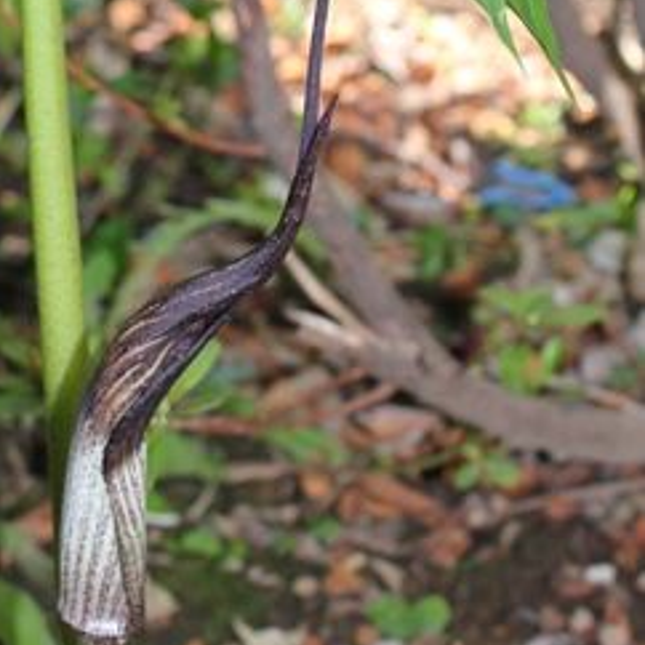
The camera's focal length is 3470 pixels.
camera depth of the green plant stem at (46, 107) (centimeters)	82.9
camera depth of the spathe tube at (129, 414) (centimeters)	78.7
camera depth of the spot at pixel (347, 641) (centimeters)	122.7
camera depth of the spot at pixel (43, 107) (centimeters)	82.9
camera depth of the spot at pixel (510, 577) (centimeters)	125.6
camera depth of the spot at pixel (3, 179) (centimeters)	164.8
